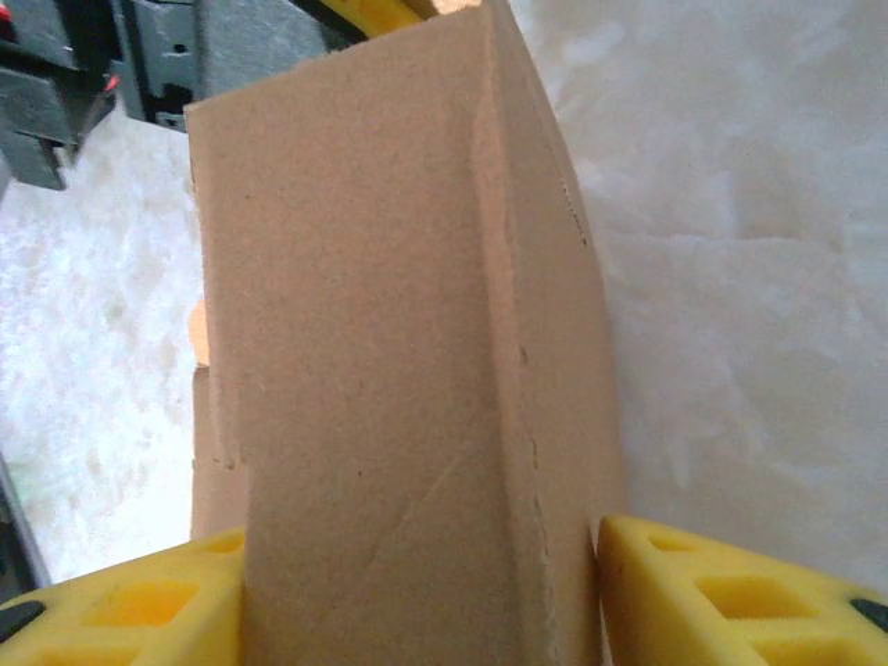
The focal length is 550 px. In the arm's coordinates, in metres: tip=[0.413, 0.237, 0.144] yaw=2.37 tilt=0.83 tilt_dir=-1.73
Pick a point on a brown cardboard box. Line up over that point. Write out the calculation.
Brown cardboard box: at (414, 394)
Spot straight below the gripper: (447, 545)
Error right in the picture ≈ 0.014 m (as if seen from straight overhead; perspective puts the point's pixel left of the landing spot)
Error up in the picture ≈ 0.022 m
Picture right, in the arm's axes = (cos(yaw), sin(yaw)) = (cos(2.37), sin(2.37)) = (-0.717, 0.697)
Picture up, in the arm's axes = (-sin(yaw), cos(yaw)) = (-0.697, -0.717)
Move = error right × picture right + error up × picture up = 0.014 × (-0.717, 0.697) + 0.022 × (-0.697, -0.717) = (-0.025, -0.006) m
Goal = tip + move = (0.413, 0.237) + (-0.025, -0.006) = (0.388, 0.231) m
Distance to move = √((-0.025)² + (-0.006)²) = 0.026 m
Lined up before moving (within 0.02 m)? 0.026 ≥ 0.02, so no
